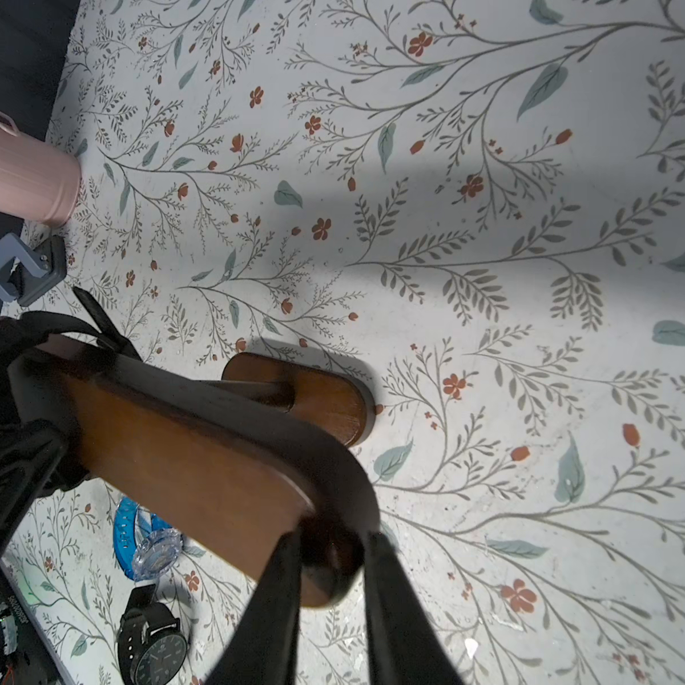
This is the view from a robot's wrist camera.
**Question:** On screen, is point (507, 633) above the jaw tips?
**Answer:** no

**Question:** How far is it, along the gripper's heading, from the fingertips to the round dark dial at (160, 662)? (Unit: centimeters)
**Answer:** 9.6cm

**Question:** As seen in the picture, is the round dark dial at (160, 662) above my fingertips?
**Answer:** no

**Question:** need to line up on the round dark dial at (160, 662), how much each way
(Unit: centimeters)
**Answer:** 13.7cm left; 25.5cm down

